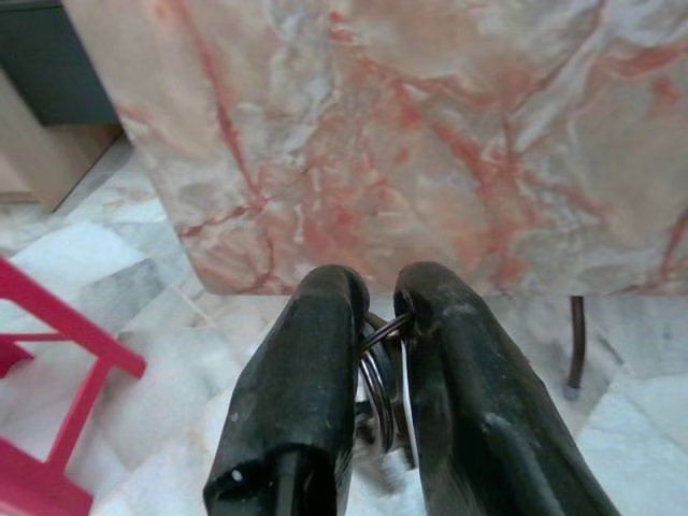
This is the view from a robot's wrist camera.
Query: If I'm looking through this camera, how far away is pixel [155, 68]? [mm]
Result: The range from the camera to pixel [155, 68] is 474mm.
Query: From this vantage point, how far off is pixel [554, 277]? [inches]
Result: Pixel [554, 277] lies at roughly 25.0in from the camera.
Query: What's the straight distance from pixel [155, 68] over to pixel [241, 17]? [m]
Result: Taking depth into account, pixel [155, 68] and pixel [241, 17] are 0.119m apart.
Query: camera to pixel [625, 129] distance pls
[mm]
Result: Seen from the camera, pixel [625, 129] lies at a depth of 474mm.
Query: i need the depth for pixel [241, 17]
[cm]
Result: In this image, the depth of pixel [241, 17] is roughly 42.9cm.
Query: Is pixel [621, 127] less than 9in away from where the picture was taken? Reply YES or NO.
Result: NO
